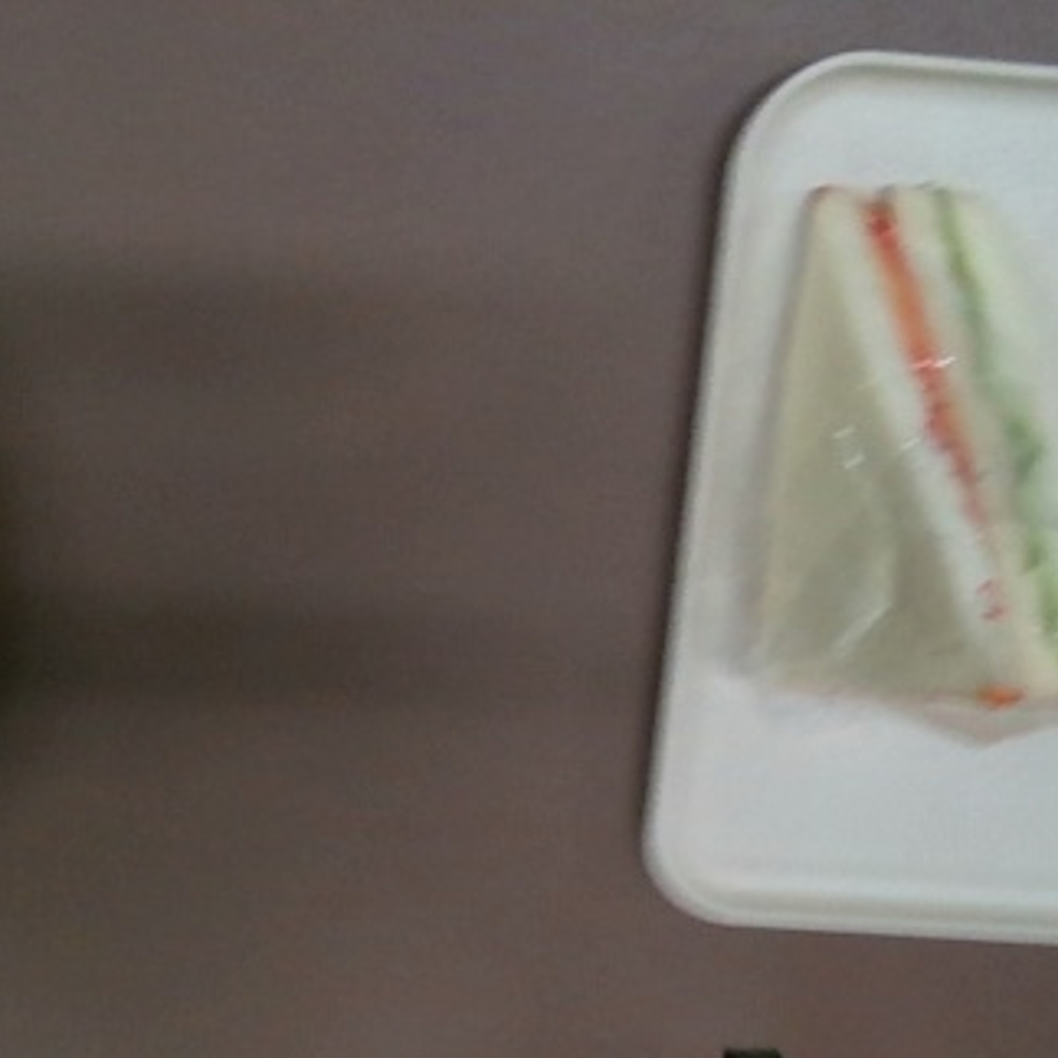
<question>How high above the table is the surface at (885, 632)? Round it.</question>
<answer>1 inch</answer>
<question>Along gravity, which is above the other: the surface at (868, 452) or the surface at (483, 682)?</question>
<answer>the surface at (868, 452)</answer>
